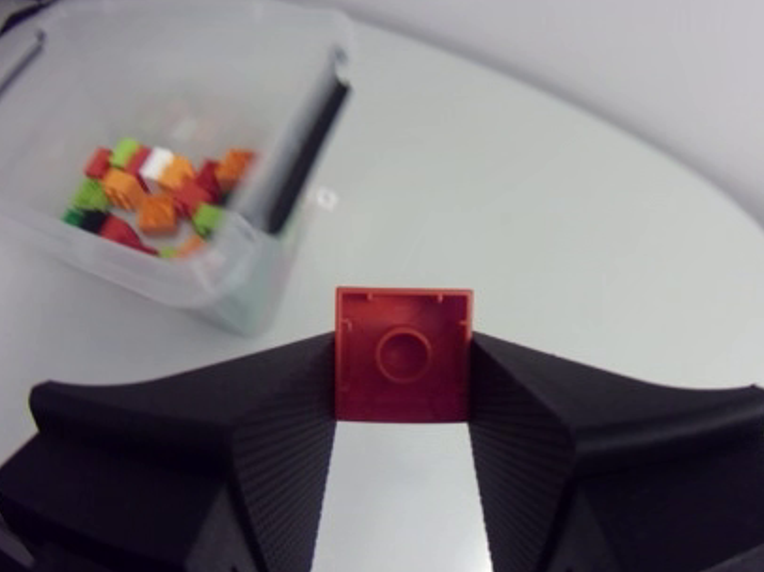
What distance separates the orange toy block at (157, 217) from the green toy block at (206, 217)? 52 millimetres
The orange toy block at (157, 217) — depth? 312 millimetres
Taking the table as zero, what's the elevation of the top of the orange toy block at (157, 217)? 28 millimetres
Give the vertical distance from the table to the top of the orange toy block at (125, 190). 36 millimetres
